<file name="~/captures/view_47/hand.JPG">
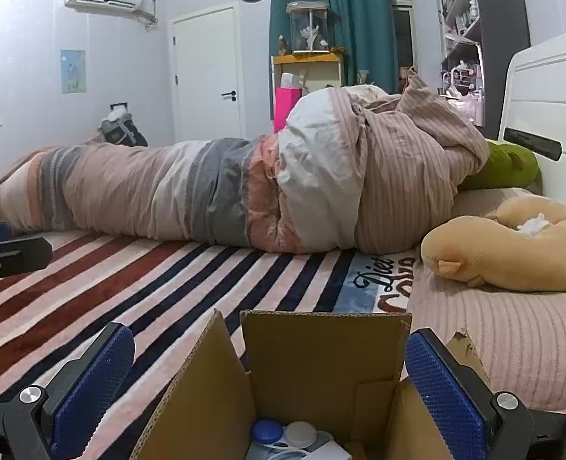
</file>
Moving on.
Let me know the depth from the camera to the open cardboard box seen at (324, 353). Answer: About 24.1 cm
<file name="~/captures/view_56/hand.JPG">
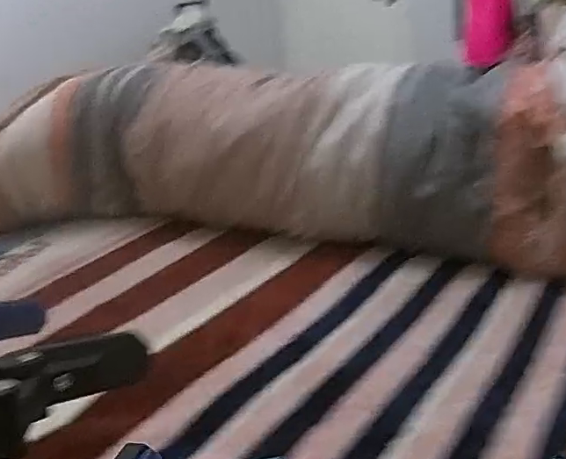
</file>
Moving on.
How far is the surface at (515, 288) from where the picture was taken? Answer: About 61.9 cm
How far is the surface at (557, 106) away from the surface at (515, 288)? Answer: About 23.0 cm
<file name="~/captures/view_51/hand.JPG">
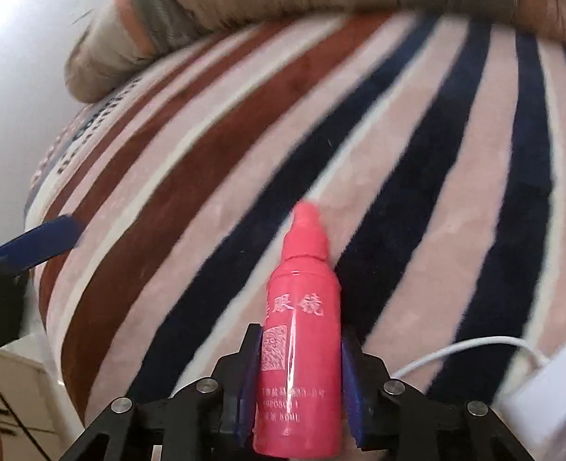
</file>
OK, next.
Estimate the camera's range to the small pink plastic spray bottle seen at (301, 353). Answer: About 9.7 cm
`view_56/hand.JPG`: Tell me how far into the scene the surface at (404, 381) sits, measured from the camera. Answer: About 48.1 cm
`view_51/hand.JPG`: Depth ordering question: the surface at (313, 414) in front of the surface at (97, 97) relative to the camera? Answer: Yes
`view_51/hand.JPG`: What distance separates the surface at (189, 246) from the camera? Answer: About 19.1 cm
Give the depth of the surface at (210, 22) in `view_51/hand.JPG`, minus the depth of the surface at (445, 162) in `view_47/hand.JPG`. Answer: -13.0 cm
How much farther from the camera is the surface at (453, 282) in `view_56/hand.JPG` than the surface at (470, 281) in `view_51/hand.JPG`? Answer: 53.2 cm
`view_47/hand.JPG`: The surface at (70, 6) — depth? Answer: About 191.1 cm
